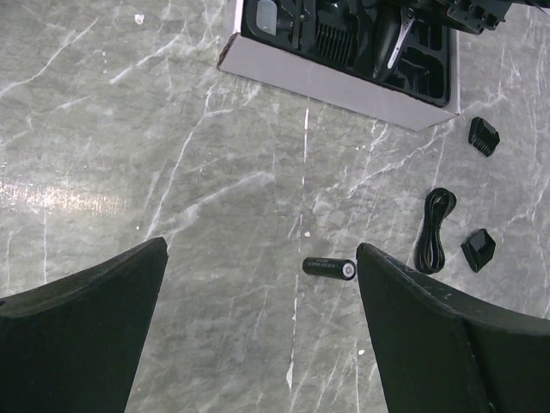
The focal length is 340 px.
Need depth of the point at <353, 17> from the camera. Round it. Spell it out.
Thirty-four centimetres.

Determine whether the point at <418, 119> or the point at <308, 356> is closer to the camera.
The point at <308, 356>.

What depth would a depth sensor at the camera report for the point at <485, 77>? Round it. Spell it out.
Fifty-one centimetres.

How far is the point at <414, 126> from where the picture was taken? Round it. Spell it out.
Forty-two centimetres.

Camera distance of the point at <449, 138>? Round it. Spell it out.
Forty-six centimetres.

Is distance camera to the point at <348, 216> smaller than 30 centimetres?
No.

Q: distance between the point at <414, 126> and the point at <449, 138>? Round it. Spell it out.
Eight centimetres.

